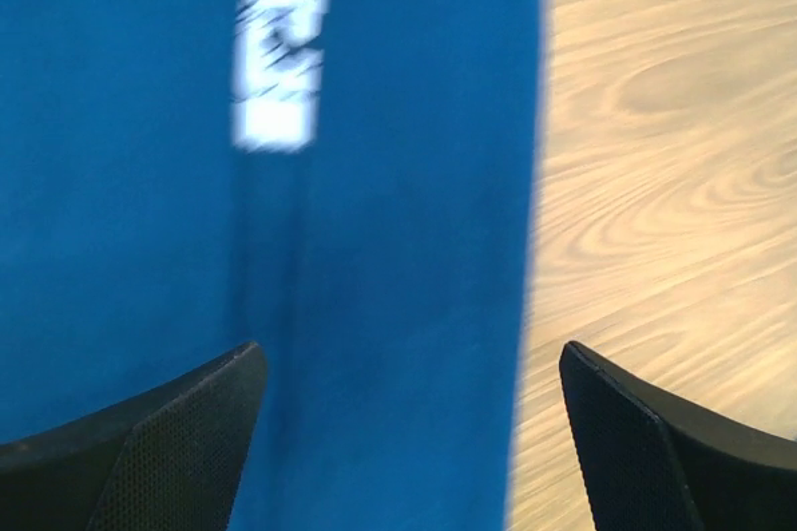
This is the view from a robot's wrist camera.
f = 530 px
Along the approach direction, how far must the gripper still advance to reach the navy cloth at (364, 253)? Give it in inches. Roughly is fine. 3 in
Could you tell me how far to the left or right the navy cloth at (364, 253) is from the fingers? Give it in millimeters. 23 mm left
